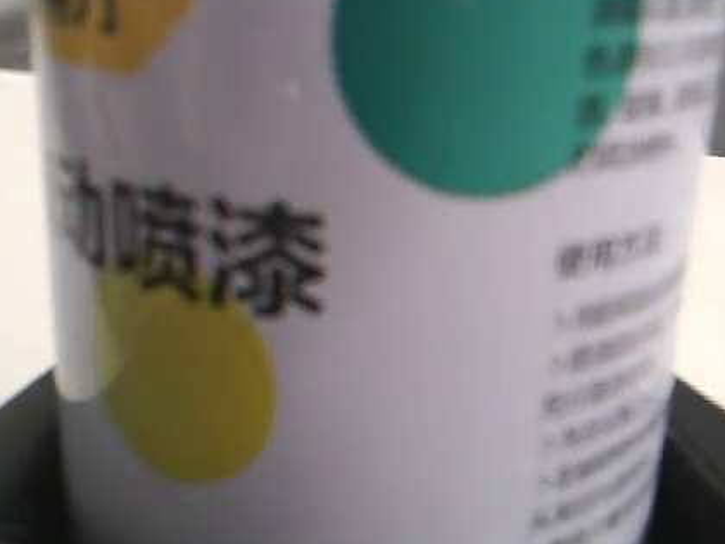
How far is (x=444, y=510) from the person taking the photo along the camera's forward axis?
7.2 cm

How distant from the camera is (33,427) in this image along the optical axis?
0.09 m

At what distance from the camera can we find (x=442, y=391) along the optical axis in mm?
68

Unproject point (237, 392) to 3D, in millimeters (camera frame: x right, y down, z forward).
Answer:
(-10, 10, 68)

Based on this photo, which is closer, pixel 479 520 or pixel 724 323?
pixel 479 520

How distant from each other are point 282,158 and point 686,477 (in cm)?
5.2

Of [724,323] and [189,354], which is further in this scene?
[724,323]

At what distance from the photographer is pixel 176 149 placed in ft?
0.21

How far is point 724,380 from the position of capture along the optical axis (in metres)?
0.40

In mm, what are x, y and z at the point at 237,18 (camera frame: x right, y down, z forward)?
(-9, -18, 58)

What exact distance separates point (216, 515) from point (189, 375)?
1.3 centimetres

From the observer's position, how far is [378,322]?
0.215 feet

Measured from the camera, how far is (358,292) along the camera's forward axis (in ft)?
0.21

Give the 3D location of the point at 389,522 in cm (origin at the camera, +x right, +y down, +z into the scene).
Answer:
(0.2, 2.0, 7.1)

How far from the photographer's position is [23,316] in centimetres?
38.5

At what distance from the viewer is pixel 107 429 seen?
78 mm

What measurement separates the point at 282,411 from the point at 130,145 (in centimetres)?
2.4
